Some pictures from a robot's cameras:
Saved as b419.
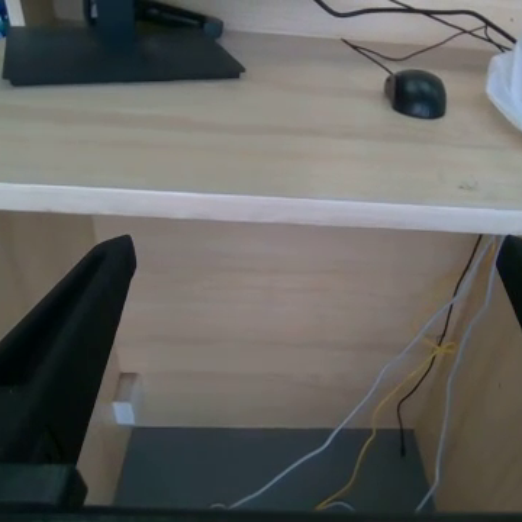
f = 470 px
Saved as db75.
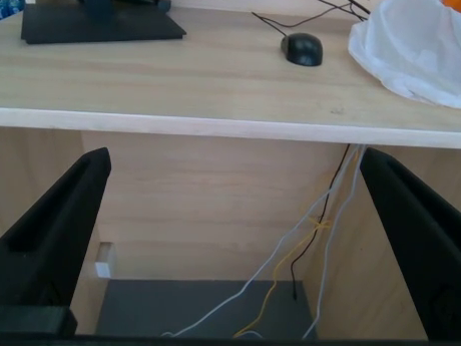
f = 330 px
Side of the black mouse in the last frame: right.
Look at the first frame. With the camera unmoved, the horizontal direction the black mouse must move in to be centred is left.
